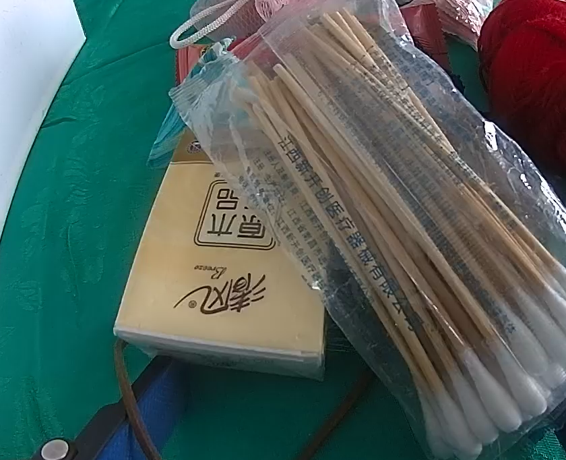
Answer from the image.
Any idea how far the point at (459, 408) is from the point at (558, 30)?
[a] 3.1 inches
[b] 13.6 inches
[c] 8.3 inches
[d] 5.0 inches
d
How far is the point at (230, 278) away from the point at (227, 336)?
0.6 inches.
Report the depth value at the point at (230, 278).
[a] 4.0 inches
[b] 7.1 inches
a
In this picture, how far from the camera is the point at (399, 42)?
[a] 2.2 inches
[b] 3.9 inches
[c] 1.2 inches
b
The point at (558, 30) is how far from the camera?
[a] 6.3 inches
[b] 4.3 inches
b
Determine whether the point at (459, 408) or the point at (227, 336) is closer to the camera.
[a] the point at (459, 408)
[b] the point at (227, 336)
a
